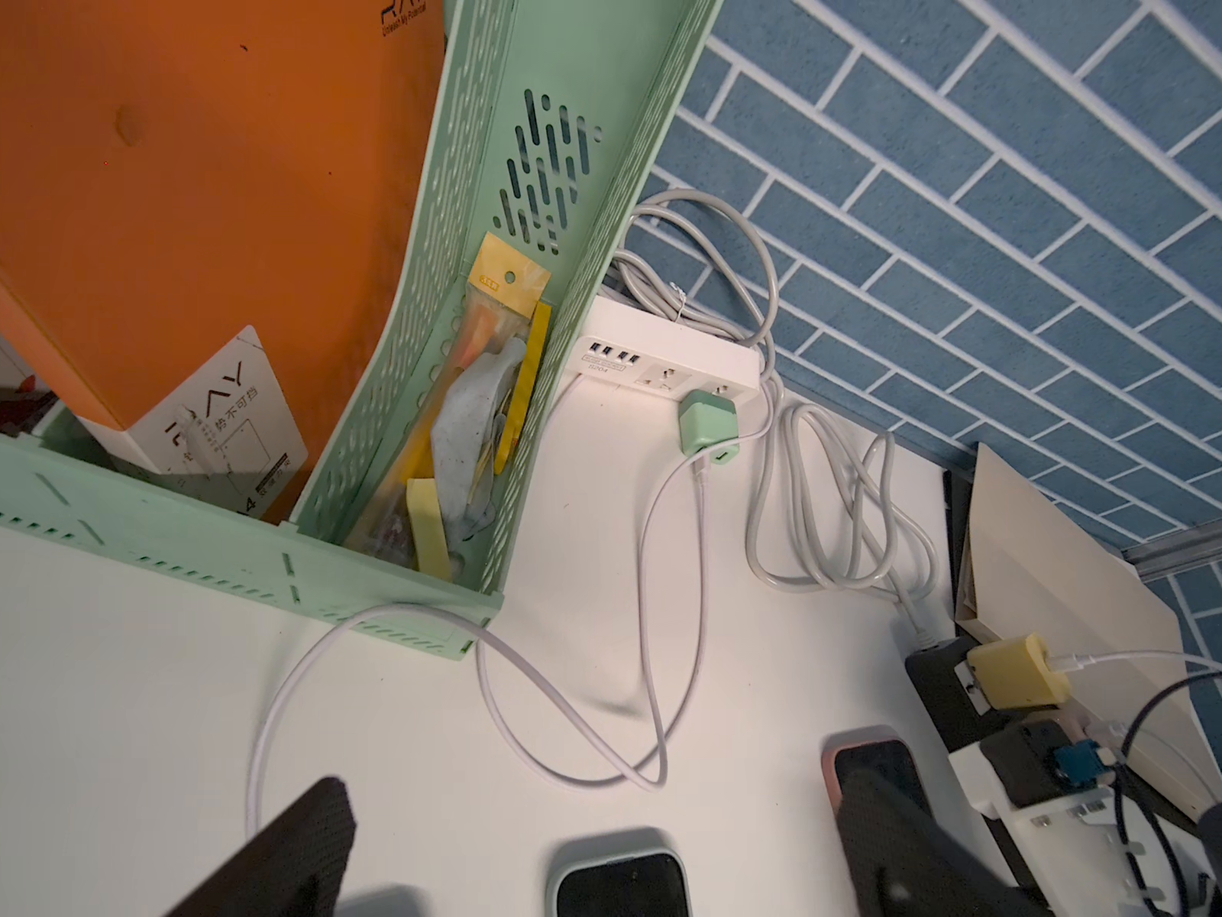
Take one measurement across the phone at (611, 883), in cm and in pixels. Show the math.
Actual span ≈ 7.0 cm
Opposite edges: (551, 883), (685, 883)
Span in the image = 685 − 551 = 134 px
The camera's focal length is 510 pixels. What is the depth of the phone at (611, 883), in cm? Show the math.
Distance from the camera = focal length × actual span / span in the image = 510 × 7.0 / 134 = 26.6 cm
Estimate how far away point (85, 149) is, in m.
0.134
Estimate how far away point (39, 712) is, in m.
0.203
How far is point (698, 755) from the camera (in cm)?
30.6
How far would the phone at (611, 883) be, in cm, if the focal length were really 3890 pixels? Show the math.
Distance from the camera = focal length × actual span / span in the image = 3890 × 7.0 / 134 = 203.2 cm
